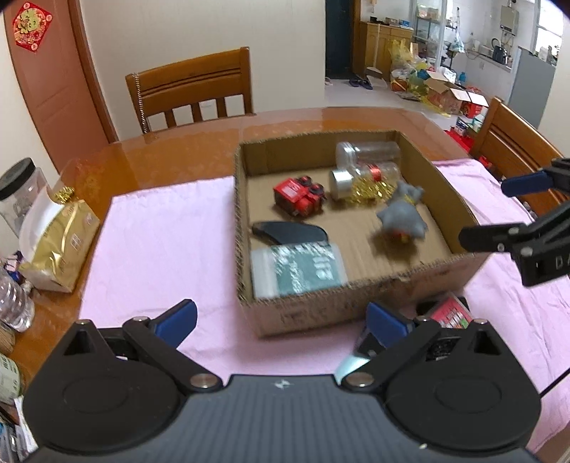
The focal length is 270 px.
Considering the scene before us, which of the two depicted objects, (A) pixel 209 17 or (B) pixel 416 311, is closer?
(B) pixel 416 311

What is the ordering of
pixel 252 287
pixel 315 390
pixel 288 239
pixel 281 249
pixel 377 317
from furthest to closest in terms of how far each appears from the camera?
pixel 288 239 > pixel 281 249 > pixel 252 287 > pixel 377 317 > pixel 315 390

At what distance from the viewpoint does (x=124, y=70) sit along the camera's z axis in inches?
56.70

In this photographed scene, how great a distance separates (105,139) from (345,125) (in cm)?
206.5

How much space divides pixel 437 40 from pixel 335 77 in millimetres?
1736

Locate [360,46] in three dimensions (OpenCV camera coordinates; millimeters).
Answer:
(1103, -2721, 2880)

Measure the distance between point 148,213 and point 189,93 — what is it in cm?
52.5

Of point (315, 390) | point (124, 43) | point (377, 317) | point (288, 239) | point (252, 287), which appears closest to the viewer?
point (315, 390)

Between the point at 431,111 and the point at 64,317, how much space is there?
339.4 centimetres

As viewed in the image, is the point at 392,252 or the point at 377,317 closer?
the point at 377,317

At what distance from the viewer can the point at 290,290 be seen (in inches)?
8.60

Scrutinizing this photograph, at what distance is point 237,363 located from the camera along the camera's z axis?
229mm

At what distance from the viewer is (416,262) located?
27.5 centimetres

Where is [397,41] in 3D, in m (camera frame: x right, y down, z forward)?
(1.587, -2.719, 2.613)

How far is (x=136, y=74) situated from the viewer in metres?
0.59

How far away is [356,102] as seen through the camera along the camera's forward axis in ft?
8.15

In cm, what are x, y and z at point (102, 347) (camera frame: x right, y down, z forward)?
(-5.7, 3.4, 6.5)

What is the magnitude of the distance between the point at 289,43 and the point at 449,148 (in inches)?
66.67

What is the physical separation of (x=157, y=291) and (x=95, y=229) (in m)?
0.18

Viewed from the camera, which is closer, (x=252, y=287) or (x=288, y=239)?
(x=252, y=287)

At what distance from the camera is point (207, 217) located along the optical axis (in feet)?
1.16

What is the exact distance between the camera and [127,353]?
8.2 centimetres

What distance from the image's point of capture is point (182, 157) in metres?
0.46
